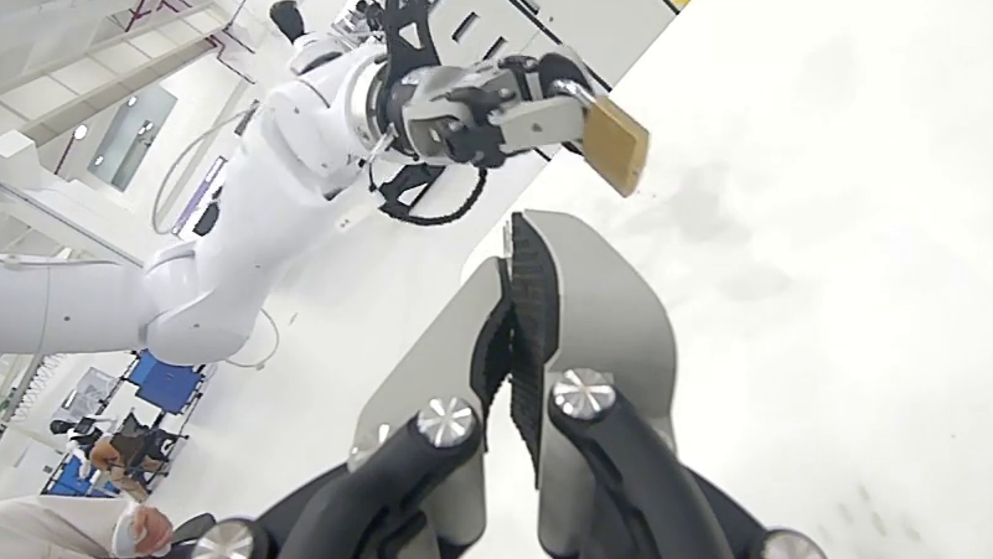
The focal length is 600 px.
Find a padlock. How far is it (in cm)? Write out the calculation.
Pixel: (620, 143)
Endpoints: (584, 121), (643, 170)
Size in pixels = √((643 - 584)² + (170 - 121)²) = 77 px
Real size ≈ 3.9 cm
Depth = focal length · real size / size in pixels = 600 · 3.9 / 77 = 30.4 cm
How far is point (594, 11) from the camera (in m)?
2.267
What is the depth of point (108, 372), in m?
4.348
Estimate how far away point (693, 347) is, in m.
0.324
